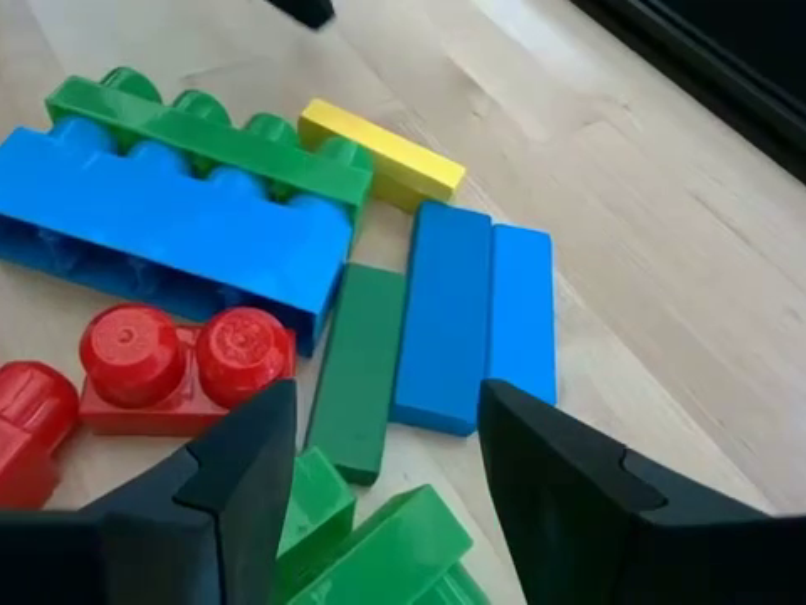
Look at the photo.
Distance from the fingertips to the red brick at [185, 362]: 0.08 m.
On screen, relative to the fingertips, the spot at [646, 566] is lower.
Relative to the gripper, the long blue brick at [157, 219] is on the left.
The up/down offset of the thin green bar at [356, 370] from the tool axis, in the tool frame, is 0.03 m down.
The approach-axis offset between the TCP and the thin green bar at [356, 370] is 0.06 m.
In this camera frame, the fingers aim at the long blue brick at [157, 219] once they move up.
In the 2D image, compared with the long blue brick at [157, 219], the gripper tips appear lower.
